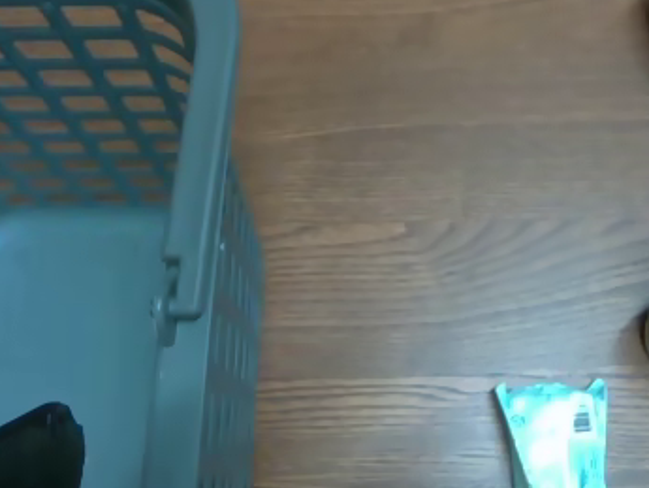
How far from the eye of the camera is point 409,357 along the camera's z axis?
0.46m

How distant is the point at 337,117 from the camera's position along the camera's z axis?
1.748 ft

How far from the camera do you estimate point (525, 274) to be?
46.8 cm

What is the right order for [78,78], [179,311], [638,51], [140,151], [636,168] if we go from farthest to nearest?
[638,51], [636,168], [140,151], [78,78], [179,311]

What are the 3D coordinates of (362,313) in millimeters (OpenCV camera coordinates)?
(30, 54, 476)

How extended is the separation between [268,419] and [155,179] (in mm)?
194

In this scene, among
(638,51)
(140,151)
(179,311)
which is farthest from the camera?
(638,51)

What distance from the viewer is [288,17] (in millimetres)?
573

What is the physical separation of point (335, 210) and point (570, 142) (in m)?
0.21

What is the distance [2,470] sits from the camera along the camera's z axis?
8.3 cm

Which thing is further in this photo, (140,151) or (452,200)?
(452,200)

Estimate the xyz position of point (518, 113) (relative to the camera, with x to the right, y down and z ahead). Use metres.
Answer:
(0.169, -0.113, 0.513)

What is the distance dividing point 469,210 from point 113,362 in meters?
0.30

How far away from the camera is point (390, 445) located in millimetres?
443

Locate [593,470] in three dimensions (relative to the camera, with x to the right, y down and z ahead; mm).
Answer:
(181, 153, 395)

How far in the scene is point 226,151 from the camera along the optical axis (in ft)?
0.77

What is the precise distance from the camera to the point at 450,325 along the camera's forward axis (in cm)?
46.4

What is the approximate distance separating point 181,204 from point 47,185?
1.039 ft

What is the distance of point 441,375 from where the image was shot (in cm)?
45.3

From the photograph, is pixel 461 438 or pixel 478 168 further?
pixel 478 168

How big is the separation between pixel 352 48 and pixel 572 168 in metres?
0.23

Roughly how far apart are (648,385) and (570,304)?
8.1 centimetres

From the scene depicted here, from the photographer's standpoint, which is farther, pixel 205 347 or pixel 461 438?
pixel 461 438
